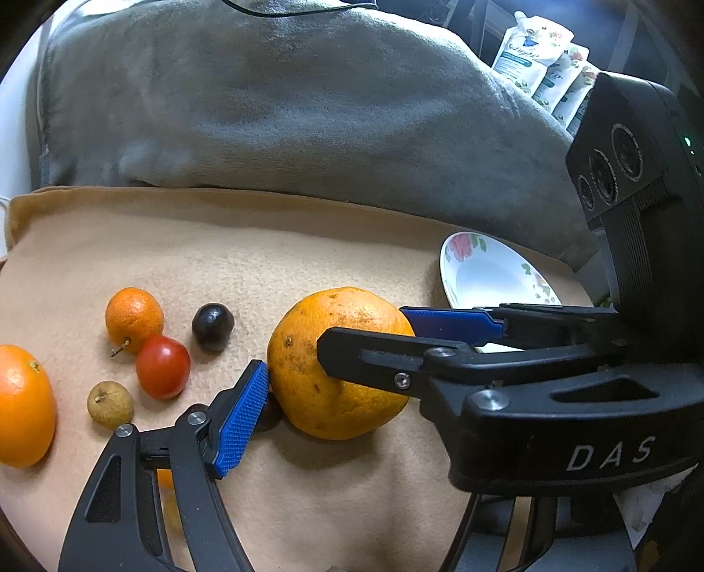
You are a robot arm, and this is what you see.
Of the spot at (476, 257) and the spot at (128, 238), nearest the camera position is the spot at (128, 238).
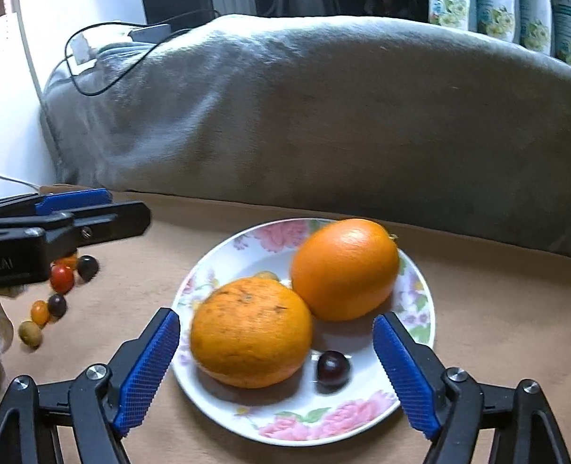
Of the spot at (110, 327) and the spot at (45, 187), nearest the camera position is the spot at (110, 327).
